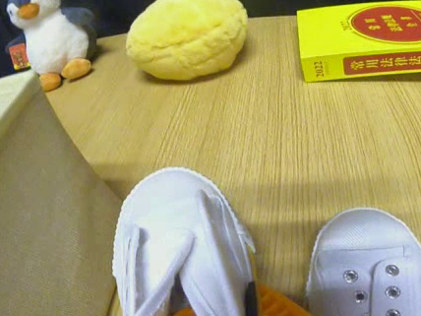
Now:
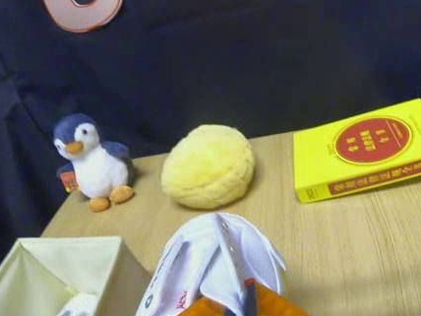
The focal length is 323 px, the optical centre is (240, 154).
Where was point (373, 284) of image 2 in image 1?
[407, 189]
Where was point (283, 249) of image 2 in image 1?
[282, 132]
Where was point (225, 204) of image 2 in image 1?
[205, 75]
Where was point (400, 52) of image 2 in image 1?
out of view
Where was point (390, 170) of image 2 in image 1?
out of view
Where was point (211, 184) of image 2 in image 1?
[191, 42]
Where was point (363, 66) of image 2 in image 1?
out of view
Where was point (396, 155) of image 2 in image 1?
out of view
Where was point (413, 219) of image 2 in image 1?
out of view
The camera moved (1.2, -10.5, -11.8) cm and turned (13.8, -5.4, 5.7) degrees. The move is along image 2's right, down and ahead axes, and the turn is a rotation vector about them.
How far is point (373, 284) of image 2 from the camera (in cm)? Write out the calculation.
Same point in image 1: (407, 189)
Lens distortion: too large to triangulate
Estimated depth ≈ 34.7 cm
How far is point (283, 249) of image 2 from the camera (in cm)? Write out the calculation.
Same point in image 1: (282, 132)
Lens distortion: too large to triangulate
Estimated depth ≈ 43.8 cm
